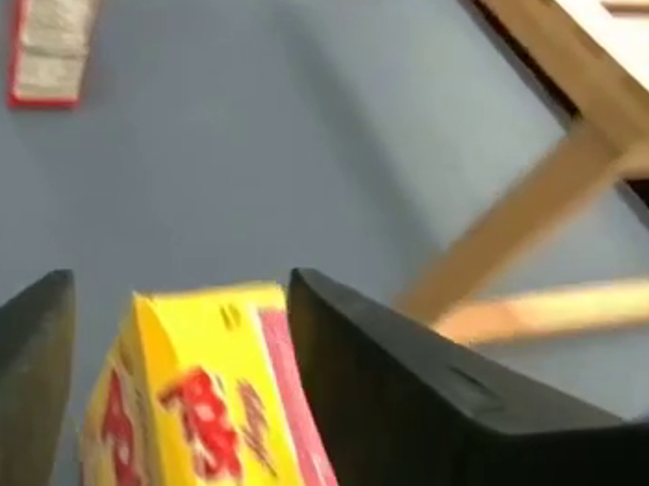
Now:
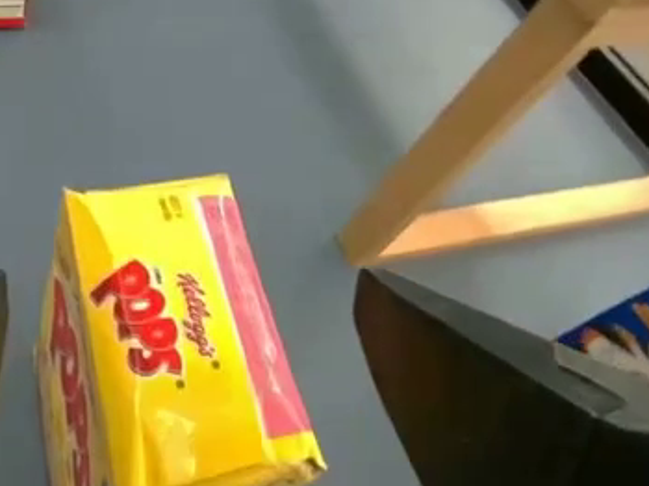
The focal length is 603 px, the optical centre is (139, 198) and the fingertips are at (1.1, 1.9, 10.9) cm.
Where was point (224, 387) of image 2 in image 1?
out of view
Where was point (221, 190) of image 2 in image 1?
[276, 301]
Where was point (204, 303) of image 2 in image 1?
[261, 411]
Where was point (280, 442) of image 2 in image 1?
out of view
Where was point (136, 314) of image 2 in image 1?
[200, 420]
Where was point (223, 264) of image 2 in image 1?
[279, 374]
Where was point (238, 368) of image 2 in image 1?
[293, 477]
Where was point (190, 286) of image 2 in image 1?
[247, 393]
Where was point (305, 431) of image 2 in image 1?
out of view
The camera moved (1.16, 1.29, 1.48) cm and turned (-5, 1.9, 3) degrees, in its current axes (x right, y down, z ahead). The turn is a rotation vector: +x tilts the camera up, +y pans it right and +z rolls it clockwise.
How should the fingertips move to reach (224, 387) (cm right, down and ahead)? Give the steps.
Match in image 1: out of view, so can't triangulate
Estimated depth ≈ 11.3 cm
Right of the camera = (x - centre x) · depth / focal length = (224 - 139) · 11.3 / 603 = 1.6 cm
Down from the camera = (y - centre y) · depth / focal length = (387 - 198) · 11.3 / 603 = 3.5 cm
Offset = (right, down, depth) - fingertips = (1.6, 3.5, 11.3) - (1.1, 1.9, 10.9) = (0.5, 1.6, 0.4) cm
Would the fingertips close on that exact spot? maybe
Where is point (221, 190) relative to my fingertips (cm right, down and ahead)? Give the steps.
Match in image 1: (276, 301)
Lens distortion: small
Corrected for the turn = (276, 301) rotated by (5, -1.9, -3) degrees = (258, 240)
Disparity in y = 240 - 190 = 50 px
Pixels from centre = 240 - 198 = 42 px
Depth = (focal length · move down - pixels from centre · move ahead) / disparity = (603 · 1.29 - 42 · 1.48) / 50 = (777.87 - 62.16) / 50 = 715.71 / 50 = 14.3 cm
Right of the camera = (x - centre x) · depth / focal length = (221 - 139) · 14.3 / 603 = 1.9 cm
Down from the camera = (y - centre y) · depth / focal length = (190 - 198) · 14.3 / 603 = -0.2 cm
Offset = (right, down, depth) - fingertips = (1.9, -0.2, 14.3) - (1.1, 1.9, 10.9) = (0.8, -2.1, 3.4) cm
Would the fingertips close on that exact spot? no
